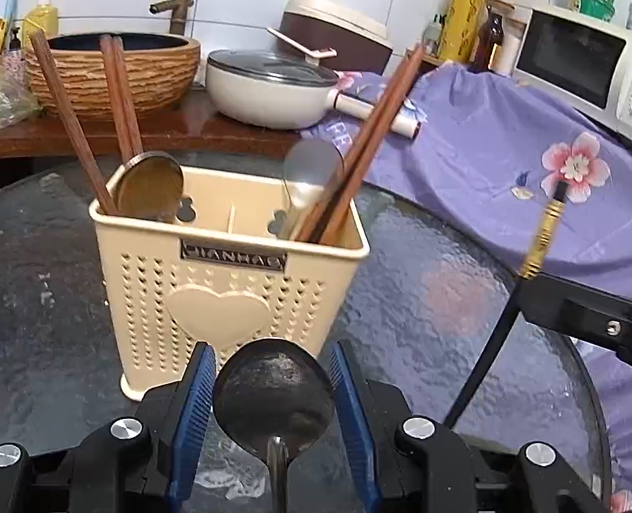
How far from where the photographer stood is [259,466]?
0.256 m

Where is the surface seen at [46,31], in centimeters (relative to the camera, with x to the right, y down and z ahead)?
(-66.7, -57.2, 76.1)

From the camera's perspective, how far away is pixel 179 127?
730 millimetres

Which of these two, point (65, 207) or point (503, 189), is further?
point (503, 189)

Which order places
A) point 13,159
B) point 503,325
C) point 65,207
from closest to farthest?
point 503,325 < point 65,207 < point 13,159

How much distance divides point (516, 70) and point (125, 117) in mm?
1098

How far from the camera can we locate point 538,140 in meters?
0.831

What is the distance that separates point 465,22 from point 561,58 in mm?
346

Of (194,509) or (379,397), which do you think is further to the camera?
(194,509)

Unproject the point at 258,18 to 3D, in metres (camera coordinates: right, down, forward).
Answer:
(-0.152, -0.678, 1.029)

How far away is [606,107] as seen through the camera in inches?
28.78

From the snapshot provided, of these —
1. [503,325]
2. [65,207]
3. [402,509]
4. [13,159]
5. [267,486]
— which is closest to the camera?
[402,509]

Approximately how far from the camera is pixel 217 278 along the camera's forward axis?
20.8 cm

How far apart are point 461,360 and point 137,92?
2.225ft

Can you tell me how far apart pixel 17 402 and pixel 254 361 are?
241 millimetres

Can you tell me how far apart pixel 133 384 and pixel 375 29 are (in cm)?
104.9

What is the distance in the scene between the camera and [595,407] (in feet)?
1.186

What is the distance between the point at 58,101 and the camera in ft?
0.517

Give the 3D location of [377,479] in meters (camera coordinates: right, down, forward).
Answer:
(0.013, 0.043, 0.071)

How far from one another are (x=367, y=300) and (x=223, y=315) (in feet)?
0.788

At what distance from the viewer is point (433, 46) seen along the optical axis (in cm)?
119.9

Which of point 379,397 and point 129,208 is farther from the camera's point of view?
point 129,208

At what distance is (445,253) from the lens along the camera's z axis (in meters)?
0.561
